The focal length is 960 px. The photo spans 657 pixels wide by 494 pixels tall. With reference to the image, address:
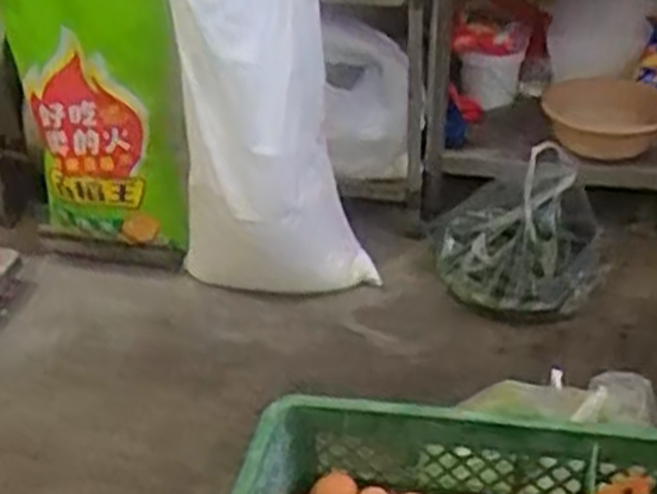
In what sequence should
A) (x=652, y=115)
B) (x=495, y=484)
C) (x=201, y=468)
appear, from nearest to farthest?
1. (x=495, y=484)
2. (x=201, y=468)
3. (x=652, y=115)

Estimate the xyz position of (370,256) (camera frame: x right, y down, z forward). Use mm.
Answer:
(87, 19, 1989)

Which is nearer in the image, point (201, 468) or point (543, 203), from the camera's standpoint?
point (201, 468)

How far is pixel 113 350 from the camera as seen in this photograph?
6.231ft

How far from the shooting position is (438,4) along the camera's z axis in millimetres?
1719

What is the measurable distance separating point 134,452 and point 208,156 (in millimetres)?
549

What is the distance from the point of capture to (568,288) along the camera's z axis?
1.91 m

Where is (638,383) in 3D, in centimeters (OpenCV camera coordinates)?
(42.5, 18.7, 129.1)

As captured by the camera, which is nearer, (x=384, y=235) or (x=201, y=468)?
(x=201, y=468)

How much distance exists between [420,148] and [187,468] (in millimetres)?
844

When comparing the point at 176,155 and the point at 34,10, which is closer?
the point at 34,10

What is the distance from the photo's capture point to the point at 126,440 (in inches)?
67.98

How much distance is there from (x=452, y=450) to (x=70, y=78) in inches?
45.85

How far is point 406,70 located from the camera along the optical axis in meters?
1.91

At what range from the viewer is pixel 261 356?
1.93 meters

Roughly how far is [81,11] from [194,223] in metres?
0.47

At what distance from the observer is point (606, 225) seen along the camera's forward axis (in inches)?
88.10

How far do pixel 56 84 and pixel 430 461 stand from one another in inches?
45.84

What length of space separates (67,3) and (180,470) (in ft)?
2.69

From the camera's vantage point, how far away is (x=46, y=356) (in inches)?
74.95

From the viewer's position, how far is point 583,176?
223.2 centimetres

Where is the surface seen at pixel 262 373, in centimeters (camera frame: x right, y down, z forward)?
(-12.9, 25.0, 189.1)

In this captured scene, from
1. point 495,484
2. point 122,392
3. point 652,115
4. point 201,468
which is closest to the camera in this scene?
point 495,484
